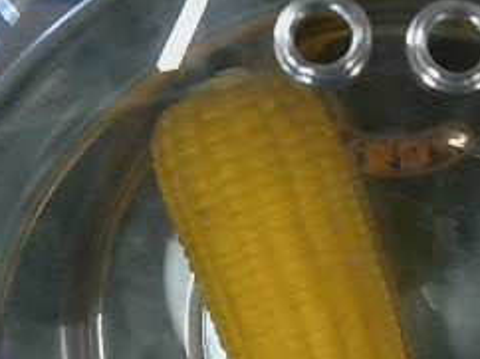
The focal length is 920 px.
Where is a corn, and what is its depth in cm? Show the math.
Pixel: (288, 244)
Endpoints: (190, 263), (368, 204)
Size in pixels = sqrt((368 - 190)^2 + (263 - 204)^2) = 188 px
True size ≈ 4.9 cm
Depth = focal length * true size / size in pixels = 920 * 4.9 / 188 = 24.0 cm
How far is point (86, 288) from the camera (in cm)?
23.6
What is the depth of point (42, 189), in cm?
20.3
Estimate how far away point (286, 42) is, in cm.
21.6
